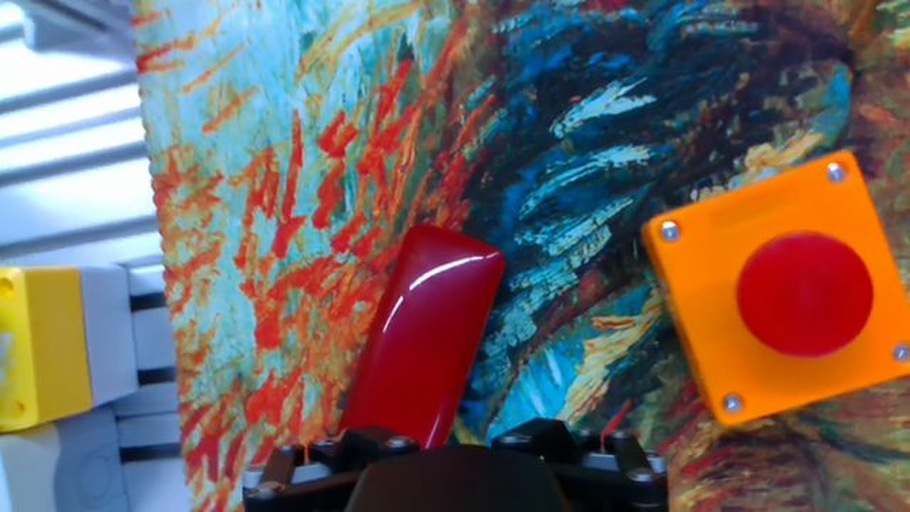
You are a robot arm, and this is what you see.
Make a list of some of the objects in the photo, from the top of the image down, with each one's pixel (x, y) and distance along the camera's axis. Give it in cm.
1. orange box with red button: [785, 290]; 20.5 cm
2. red glossy rectangular object: [425, 334]; 27.9 cm
3. yellow and gray box: [67, 349]; 29.4 cm

